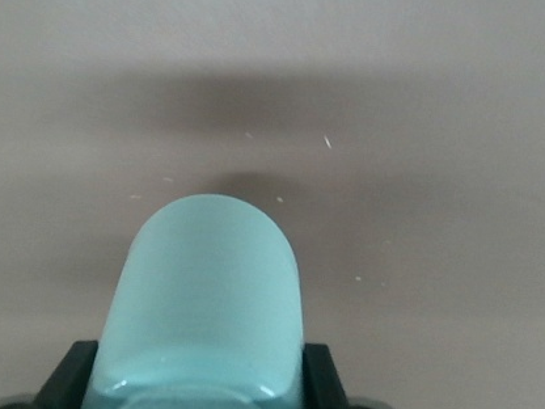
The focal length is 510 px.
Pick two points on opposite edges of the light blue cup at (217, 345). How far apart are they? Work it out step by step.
Physical span: about 5.6 cm
Endpoints: (100, 345), (301, 345)
Span in pixels = 301 - 100 = 201 px
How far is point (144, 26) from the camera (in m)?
0.241
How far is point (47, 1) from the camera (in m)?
0.238
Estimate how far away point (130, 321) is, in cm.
13.6
